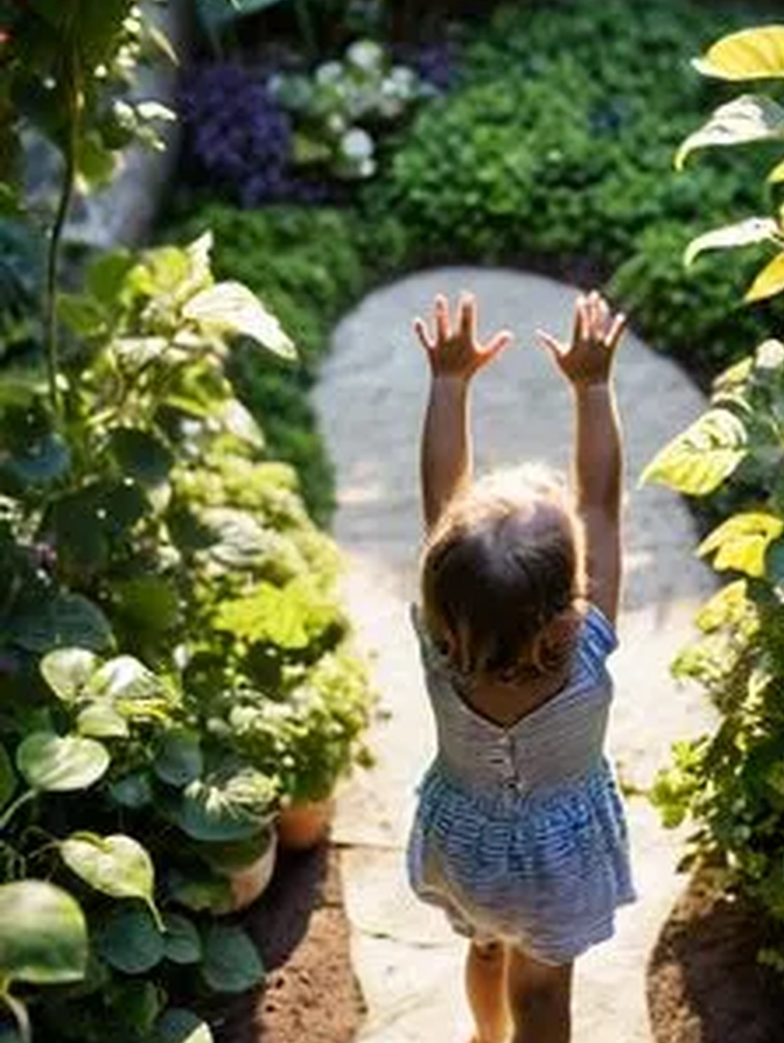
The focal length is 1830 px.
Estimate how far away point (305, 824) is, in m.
3.051
